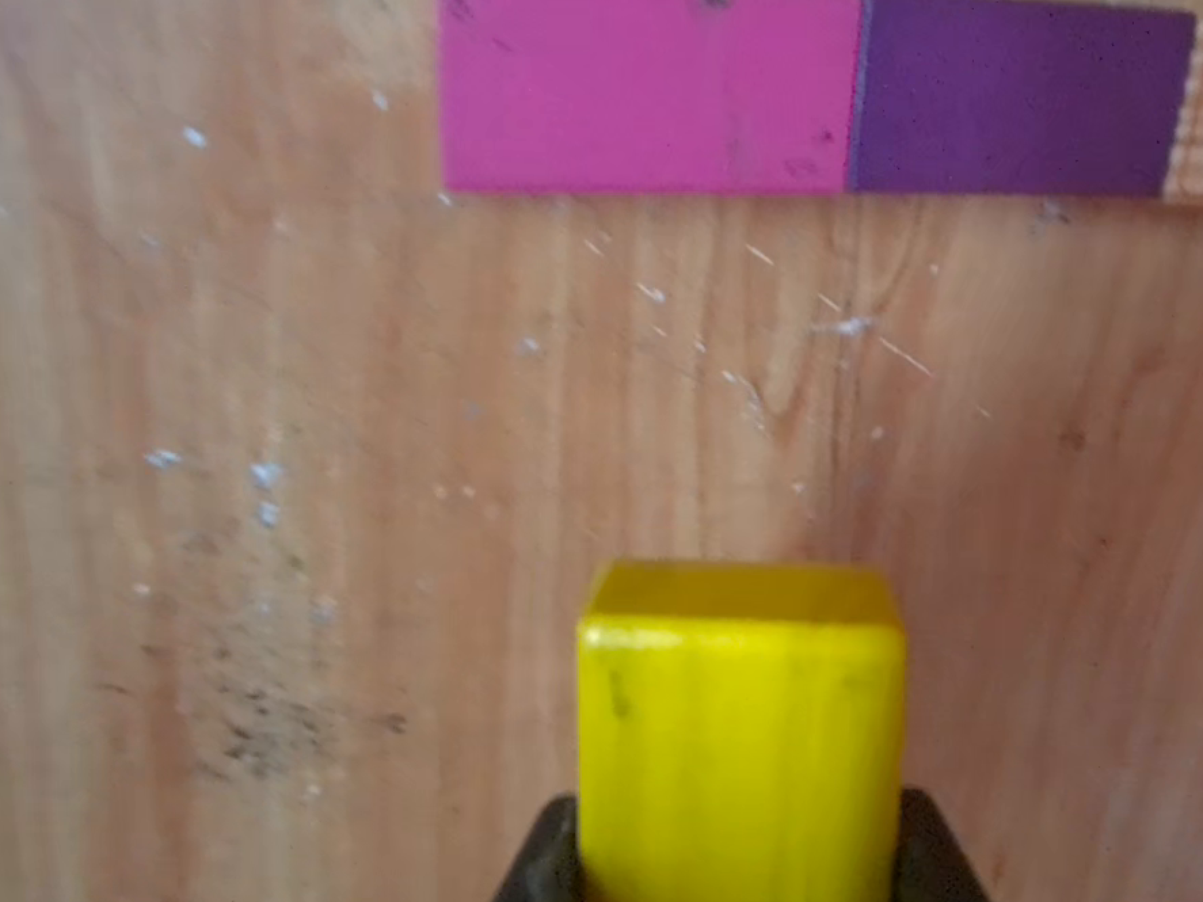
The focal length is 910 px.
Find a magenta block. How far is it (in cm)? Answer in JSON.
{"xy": [605, 82], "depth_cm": 13.0}
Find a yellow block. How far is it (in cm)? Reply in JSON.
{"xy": [741, 680], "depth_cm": 7.5}
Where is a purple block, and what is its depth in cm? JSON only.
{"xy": [1012, 92], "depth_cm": 14.8}
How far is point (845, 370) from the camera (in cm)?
17.3
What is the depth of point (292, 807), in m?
0.171
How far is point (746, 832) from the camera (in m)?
0.077
